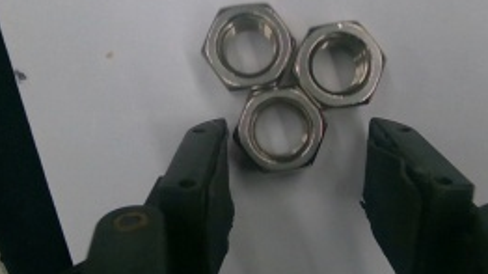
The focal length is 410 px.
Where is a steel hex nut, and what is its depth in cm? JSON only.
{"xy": [287, 161], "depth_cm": 10.7}
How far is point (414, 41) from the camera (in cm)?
10.9
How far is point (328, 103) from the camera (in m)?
0.105
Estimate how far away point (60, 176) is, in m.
0.112
